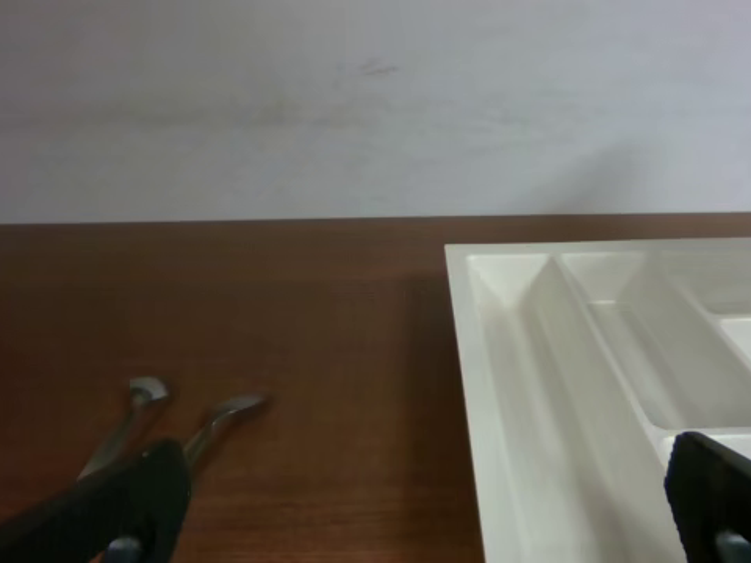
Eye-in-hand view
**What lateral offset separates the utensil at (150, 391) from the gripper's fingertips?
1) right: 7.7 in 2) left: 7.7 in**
2

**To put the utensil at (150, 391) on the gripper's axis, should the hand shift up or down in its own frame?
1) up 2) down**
2

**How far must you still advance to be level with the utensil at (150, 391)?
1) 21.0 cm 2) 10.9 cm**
1

